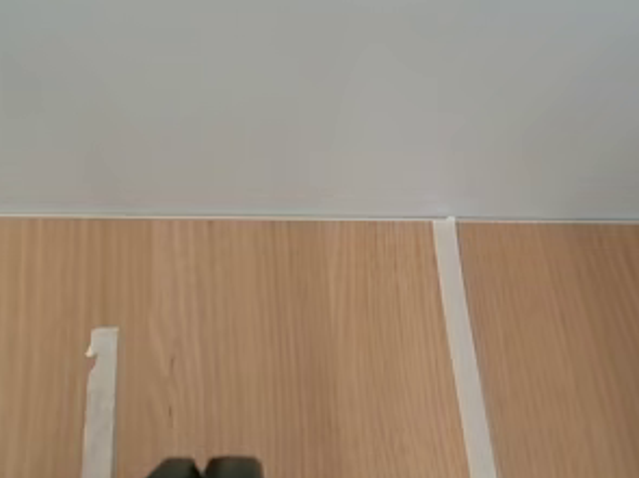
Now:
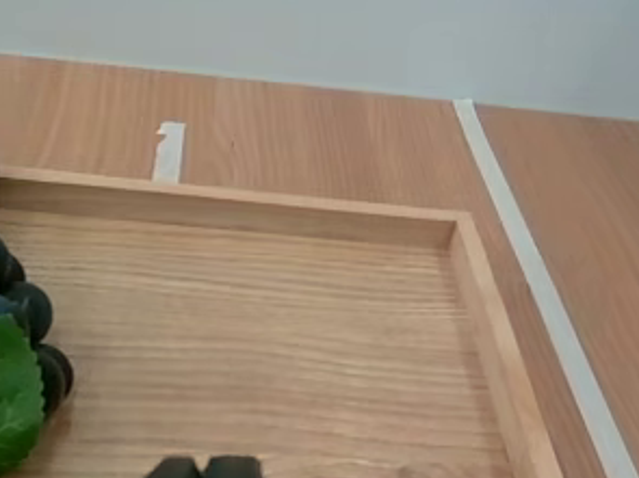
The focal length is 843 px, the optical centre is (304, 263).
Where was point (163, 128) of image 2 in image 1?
[93, 343]
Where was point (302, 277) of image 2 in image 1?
out of view
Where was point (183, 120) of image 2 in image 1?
[115, 320]
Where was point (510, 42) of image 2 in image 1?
[501, 174]
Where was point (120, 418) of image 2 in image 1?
out of view
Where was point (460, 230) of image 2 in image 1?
out of view
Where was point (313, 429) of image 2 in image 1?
out of view
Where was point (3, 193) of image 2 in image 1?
out of view
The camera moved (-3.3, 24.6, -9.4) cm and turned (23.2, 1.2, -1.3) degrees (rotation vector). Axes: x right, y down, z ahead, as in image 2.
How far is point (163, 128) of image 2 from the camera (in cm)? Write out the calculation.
Match in image 1: (93, 343)
Lens distortion: small
Without the rotation = (93, 343) rotated by (-23.2, -1.2, 1.3) degrees = (38, 719)
Parallax in y = 719 - 128 = 591 px
Pixels from centre = 719 - 263 = 456 px
Depth = (focal length * move down - pixels from centre * move ahead) / parallax = (843 * 24.6 - 456 * (-9.4)) / 591 = (20737.8 - (-4286.4)) / 591 = 25024.2 / 591 = 42.3 cm
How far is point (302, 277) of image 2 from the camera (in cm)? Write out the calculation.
Match in image 1: out of view, so can't triangulate
Depth by eye ≈ 33.1 cm
